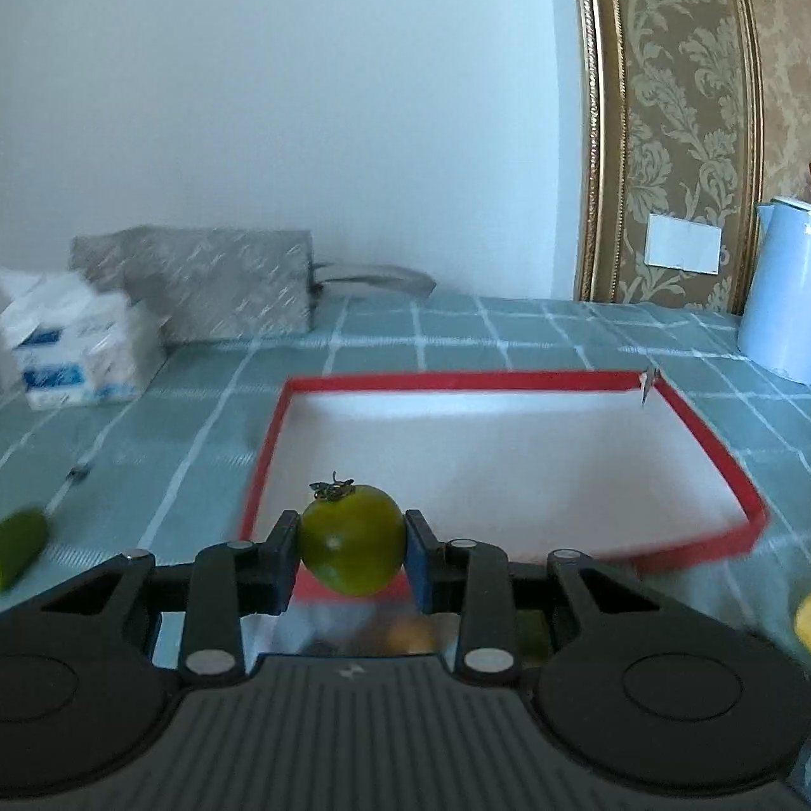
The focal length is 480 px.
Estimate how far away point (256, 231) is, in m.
0.487
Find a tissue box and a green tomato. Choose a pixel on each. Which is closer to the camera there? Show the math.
Tissue box: at (106, 356), depth ≈ 40.0 cm
Green tomato: at (353, 525), depth ≈ 13.3 cm
Compare the depths: 13.3 < 40.0
Closer to the camera: green tomato
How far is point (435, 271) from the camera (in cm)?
80.9
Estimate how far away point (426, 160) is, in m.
0.716
